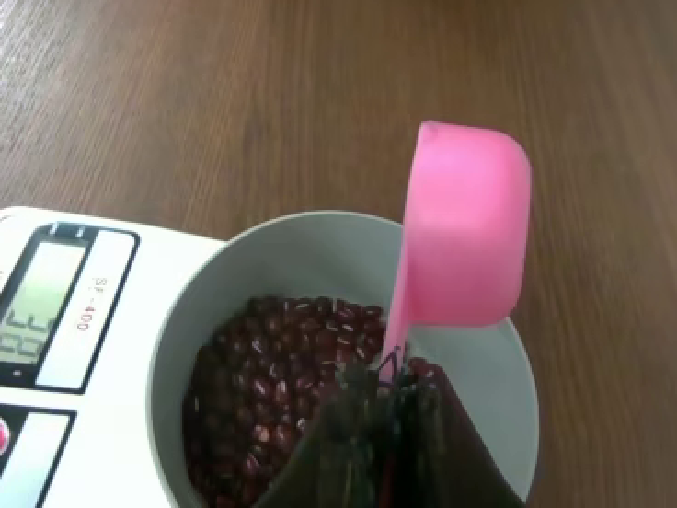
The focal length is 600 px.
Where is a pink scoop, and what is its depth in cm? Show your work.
Location: (464, 247)
Endpoints: (403, 238), (523, 257)
Apparent span = √((523 − 403)² + (257 − 238)²) = 121 px
True span ≈ 2.3 cm
Distance from the camera = focal length × true span ÷ apparent span = 600 × 2.3 ÷ 121 = 11.4 cm
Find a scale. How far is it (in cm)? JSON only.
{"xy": [6, 424], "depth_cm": 19.7}
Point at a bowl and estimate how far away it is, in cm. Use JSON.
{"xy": [321, 253], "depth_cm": 22.1}
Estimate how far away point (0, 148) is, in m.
0.276
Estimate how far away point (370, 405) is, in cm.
7.6
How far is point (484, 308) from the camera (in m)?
0.110
